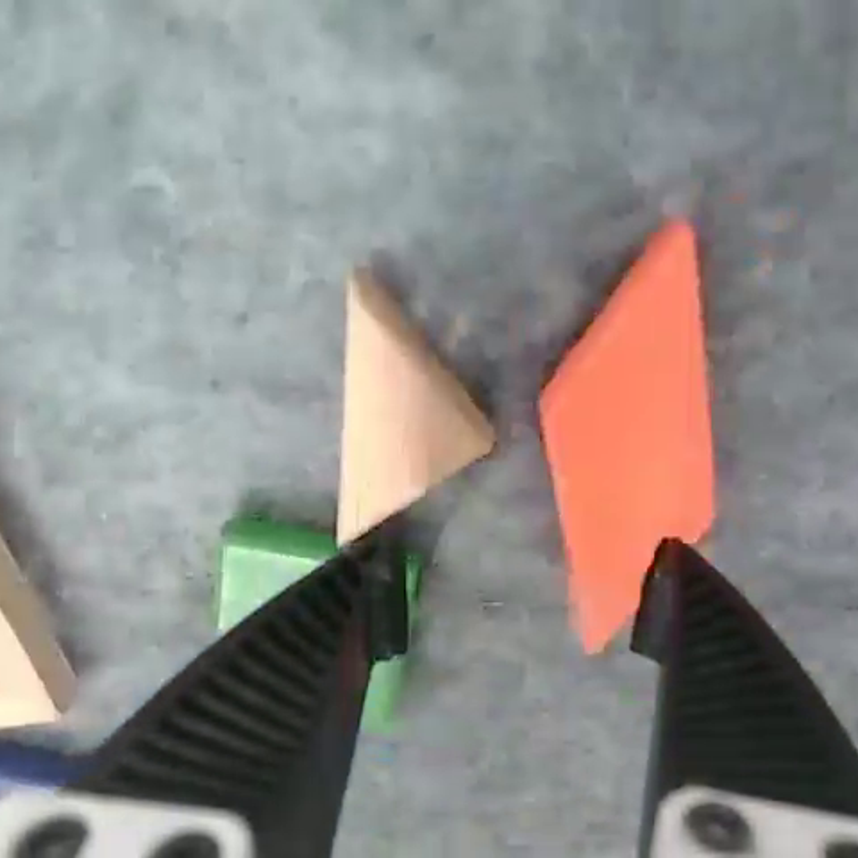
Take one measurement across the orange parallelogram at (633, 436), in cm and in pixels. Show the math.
Real size ~ 2.8 cm
Edges: (543, 443), (711, 430)
Size in pixels = sqrt((711 - 543)**2 + (443 - 430)**2) = 169 px
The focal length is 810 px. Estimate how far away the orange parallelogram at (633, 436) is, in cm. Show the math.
Distance from the camera = focal length * real size / size in pixels = 810 * 2.8 / 169 = 13.4 cm
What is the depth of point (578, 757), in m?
0.167
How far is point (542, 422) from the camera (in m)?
0.130
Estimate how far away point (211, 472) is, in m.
0.146
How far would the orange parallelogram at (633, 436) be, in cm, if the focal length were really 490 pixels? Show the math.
Distance from the camera = focal length * real size / size in pixels = 490 * 2.8 / 169 = 8.1 cm
